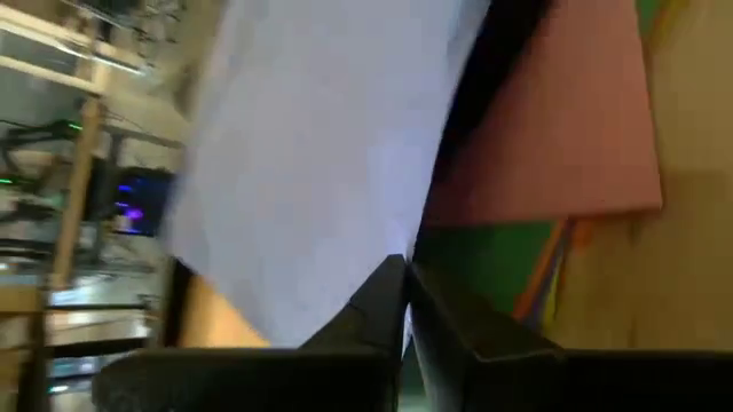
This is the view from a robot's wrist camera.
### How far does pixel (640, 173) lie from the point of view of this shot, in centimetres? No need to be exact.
~10 centimetres

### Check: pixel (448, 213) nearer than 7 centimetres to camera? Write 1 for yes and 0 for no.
0

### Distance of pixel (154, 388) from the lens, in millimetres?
~35 millimetres

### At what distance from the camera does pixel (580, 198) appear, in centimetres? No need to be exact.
~11 centimetres

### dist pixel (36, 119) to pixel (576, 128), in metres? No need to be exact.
~4.37 metres

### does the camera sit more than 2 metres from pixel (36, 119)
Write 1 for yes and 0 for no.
1

